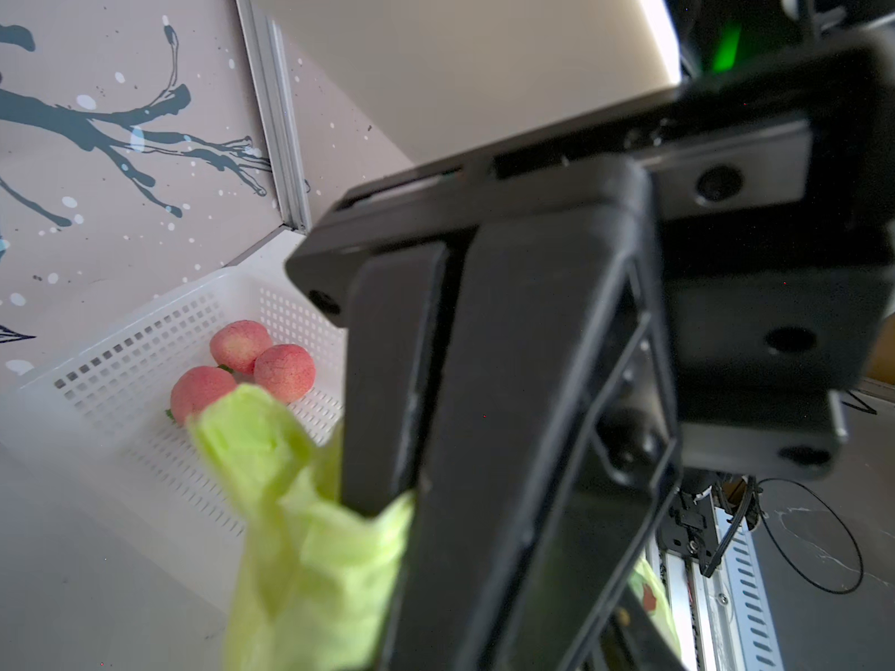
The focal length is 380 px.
(1) Looking at this frame, how far are the fingertips from the red fruit at 205,383? Roughly is fine.
Solution: Roughly 44 centimetres.
(2) how far left-right is the peach at 283,364 relative to the hand
Roughly is fine.
Solution: Estimate: 24 centimetres left.
(3) Tell me how much farther the gripper must advance to line up with the peach at 283,364. Roughly is fine.
Solution: Estimated 32 centimetres.
